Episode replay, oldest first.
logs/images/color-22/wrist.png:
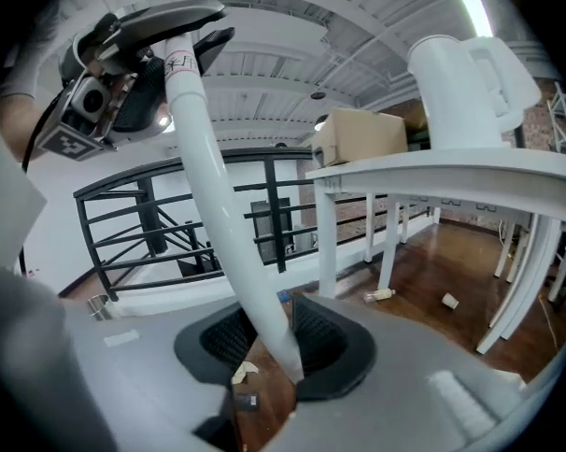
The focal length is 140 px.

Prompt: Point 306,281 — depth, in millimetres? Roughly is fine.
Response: 1037

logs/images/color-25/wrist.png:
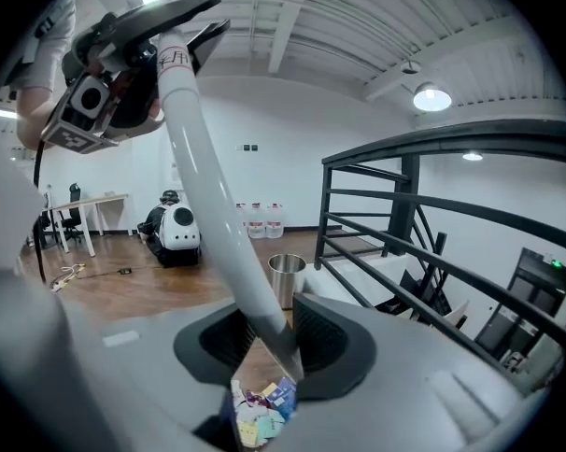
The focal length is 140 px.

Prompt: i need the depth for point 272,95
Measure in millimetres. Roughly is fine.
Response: 1749

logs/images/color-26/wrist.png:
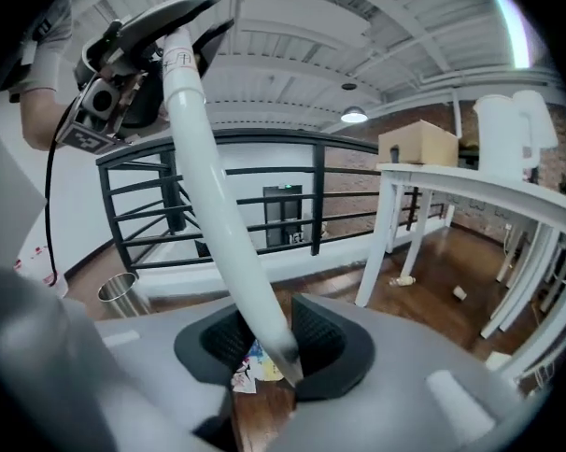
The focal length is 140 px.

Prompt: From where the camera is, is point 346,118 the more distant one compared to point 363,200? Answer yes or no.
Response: no

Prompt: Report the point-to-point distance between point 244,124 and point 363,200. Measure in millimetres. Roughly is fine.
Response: 5048

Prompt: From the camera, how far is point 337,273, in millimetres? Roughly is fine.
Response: 1024

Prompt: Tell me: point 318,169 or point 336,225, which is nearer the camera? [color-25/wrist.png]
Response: point 318,169

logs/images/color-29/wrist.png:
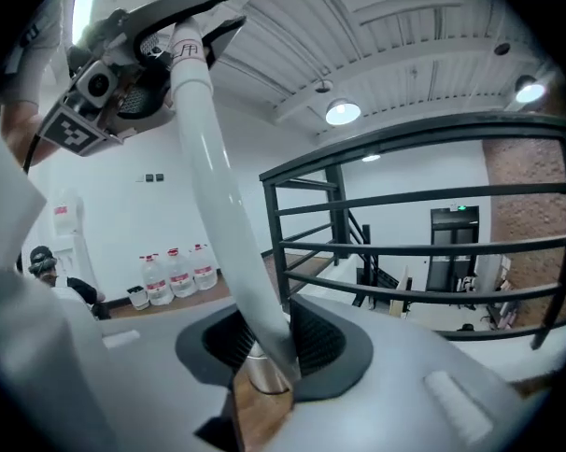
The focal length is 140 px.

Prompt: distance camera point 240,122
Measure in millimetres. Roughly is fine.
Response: 2004

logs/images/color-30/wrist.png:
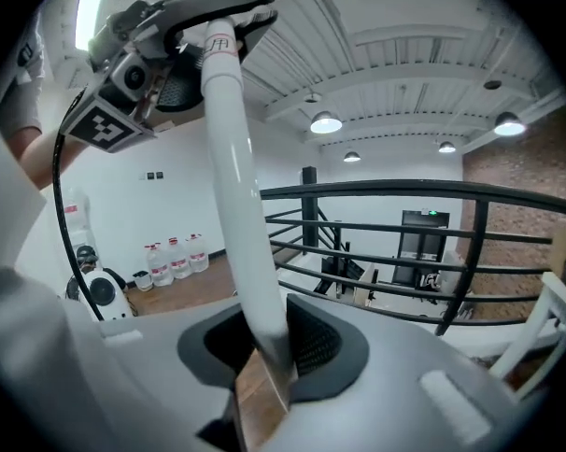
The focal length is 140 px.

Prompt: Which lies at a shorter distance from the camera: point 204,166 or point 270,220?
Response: point 270,220

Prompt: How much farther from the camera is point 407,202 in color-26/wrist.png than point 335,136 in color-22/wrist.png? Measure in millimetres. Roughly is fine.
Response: 2314

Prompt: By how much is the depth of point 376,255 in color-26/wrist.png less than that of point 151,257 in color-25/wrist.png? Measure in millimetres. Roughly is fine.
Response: 665

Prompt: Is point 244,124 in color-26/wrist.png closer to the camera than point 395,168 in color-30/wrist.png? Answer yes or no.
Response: no

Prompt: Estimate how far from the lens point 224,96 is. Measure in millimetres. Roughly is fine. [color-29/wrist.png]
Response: 1714

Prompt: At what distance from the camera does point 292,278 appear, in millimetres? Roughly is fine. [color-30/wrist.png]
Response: 1468

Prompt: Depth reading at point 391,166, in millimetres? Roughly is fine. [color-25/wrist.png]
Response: 2535

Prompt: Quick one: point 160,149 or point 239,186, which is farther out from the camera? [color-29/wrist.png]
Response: point 239,186

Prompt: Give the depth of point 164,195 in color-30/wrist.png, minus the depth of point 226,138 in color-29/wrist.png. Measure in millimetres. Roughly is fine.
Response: -346

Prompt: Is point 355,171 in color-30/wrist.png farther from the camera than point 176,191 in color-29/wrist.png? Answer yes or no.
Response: yes

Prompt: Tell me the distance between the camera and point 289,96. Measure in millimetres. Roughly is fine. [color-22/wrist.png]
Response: 2632

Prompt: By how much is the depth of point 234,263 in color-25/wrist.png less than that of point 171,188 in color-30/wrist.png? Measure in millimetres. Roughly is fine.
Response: 1467

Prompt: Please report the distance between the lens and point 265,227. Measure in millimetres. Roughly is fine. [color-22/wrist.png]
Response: 6502

